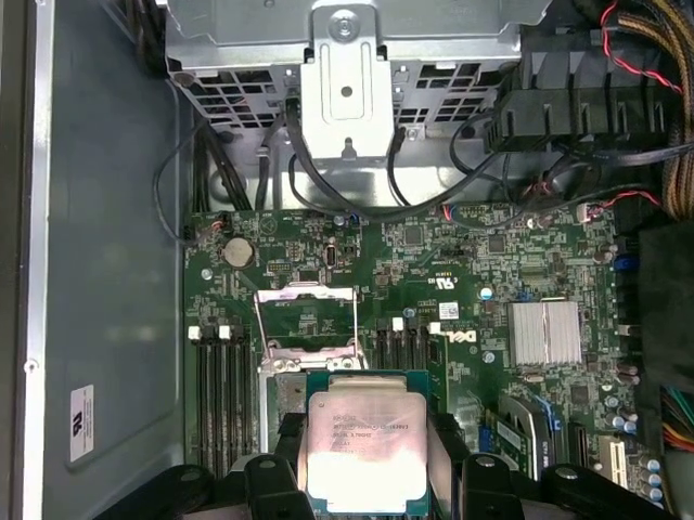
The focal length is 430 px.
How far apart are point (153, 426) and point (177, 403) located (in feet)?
0.109

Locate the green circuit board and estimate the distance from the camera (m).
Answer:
(521,261), 0.300 m

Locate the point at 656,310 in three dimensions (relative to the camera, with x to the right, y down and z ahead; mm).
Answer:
(189, 28, 257)

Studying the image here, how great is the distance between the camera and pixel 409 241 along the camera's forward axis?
0.992 feet

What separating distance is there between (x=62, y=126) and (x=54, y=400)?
110 millimetres

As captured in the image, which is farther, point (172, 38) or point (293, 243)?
point (293, 243)

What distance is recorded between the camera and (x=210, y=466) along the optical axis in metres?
0.289

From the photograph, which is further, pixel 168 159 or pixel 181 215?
pixel 181 215

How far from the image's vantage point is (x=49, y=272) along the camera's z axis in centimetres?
15.6

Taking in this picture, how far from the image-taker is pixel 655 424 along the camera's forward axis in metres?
0.276

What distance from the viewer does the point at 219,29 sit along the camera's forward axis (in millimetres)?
231

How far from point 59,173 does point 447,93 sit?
0.712 feet

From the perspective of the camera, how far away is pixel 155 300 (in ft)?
0.865

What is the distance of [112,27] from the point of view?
0.711 feet

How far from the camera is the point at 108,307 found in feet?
0.692

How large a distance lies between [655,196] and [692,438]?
5.95 inches

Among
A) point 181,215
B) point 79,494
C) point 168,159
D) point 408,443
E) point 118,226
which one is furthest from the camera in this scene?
point 181,215

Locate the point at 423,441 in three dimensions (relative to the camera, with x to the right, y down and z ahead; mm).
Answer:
(28, 62, 150)
